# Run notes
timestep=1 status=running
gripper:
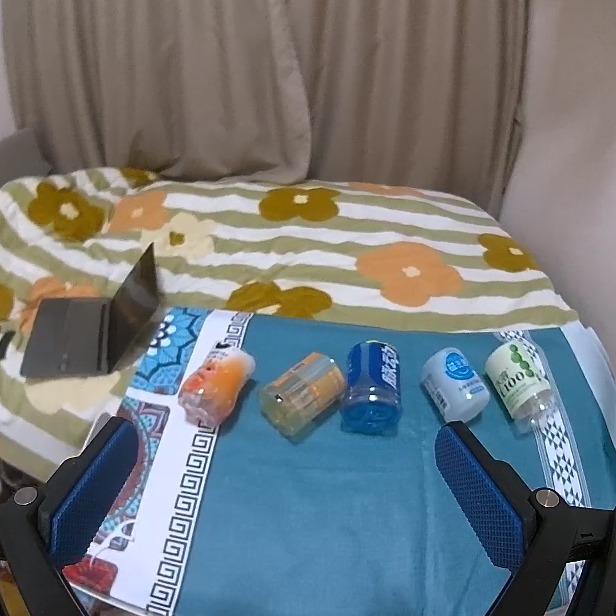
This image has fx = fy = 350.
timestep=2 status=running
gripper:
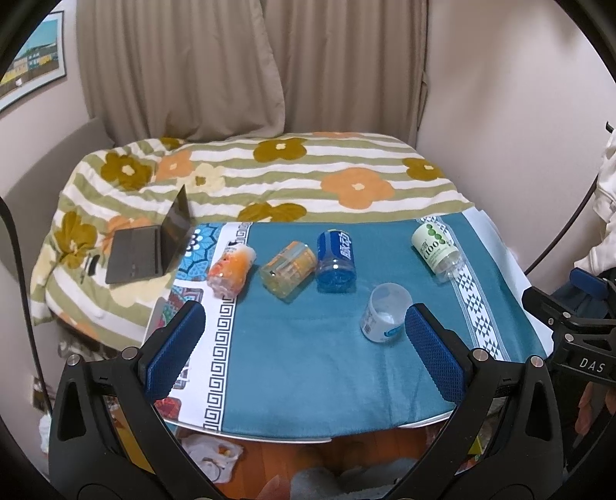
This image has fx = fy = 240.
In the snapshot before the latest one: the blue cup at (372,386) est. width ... 56 mm
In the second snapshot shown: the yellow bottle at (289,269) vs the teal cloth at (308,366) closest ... the teal cloth
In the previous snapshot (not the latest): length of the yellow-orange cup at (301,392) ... 96 mm
